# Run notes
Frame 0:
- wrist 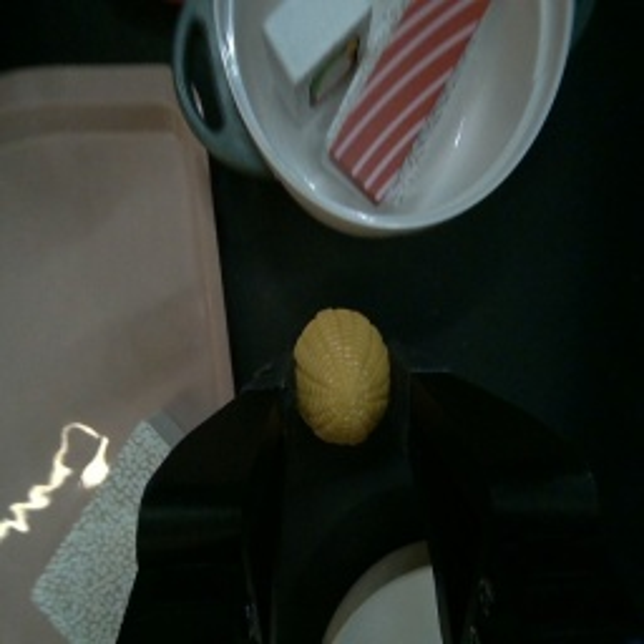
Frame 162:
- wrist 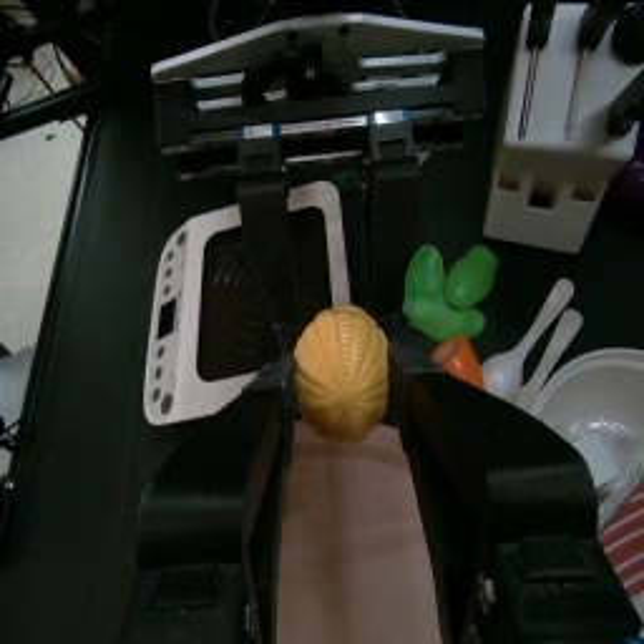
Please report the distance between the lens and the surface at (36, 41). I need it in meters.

0.724

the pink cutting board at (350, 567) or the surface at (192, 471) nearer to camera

surface at (192, 471)

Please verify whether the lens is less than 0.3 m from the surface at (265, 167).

Yep

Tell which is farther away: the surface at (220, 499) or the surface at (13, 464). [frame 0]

surface at (13, 464)

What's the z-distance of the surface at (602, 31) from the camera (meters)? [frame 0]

0.188

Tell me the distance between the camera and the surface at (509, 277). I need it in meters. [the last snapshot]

0.316

